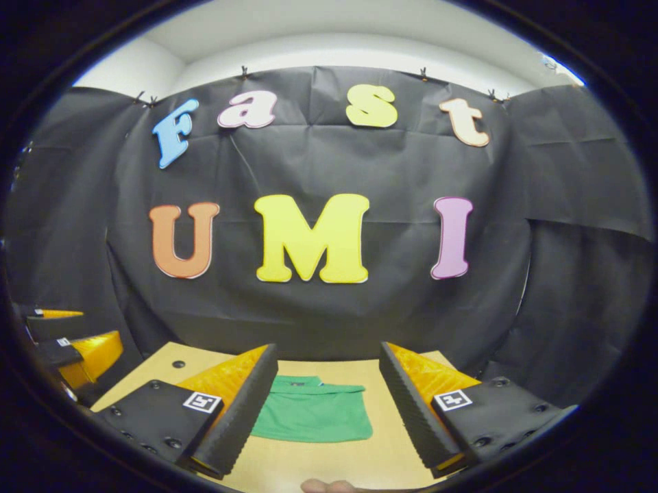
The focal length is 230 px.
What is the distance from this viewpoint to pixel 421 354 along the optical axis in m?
0.719

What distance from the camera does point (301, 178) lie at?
26.82 inches

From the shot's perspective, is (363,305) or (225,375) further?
(363,305)

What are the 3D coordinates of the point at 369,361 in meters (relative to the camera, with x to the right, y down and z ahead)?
(0.154, 0.483, 0.711)

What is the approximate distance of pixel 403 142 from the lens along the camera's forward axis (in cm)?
68.9

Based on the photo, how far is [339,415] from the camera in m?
0.414

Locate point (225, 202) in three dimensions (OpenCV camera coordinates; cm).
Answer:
(-34.6, -17.0, 66.8)

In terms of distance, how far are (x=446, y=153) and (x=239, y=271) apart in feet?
2.913

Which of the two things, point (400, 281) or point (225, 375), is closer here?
point (225, 375)

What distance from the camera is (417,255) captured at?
678 millimetres

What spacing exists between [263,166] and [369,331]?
2.414 feet

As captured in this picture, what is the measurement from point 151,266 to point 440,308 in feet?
3.619

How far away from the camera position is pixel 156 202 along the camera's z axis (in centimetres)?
63.9

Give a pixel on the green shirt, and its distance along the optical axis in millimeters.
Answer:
[313, 413], 423 millimeters

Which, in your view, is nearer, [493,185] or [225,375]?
[225,375]

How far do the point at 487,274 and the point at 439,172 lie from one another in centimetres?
47.4

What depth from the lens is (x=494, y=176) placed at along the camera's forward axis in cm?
65.8

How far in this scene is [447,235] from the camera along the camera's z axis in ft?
2.205
